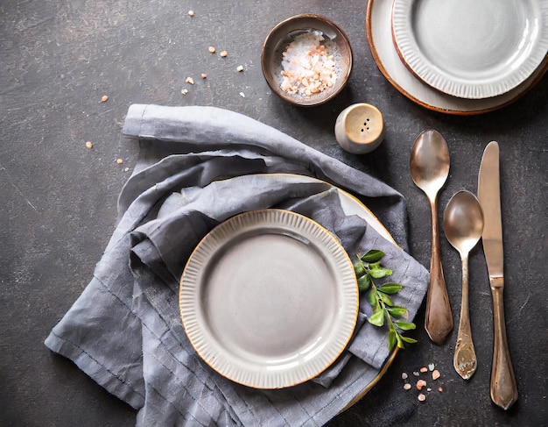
What's the straight distance from the green leafy sprig seen at (382, 298) over to the small silver teaspoon seen at (464, 241) (m)?
~0.100 m.
What does the white ribbed plate seen at (269, 299) measure across (m)?
~0.158 m.
how big is the small silver teaspoon seen at (464, 241) lengthwise
Measure in m.
~0.172 m.
Please, the length of the silver knife seen at (496, 275) (m)?
~0.242 m.
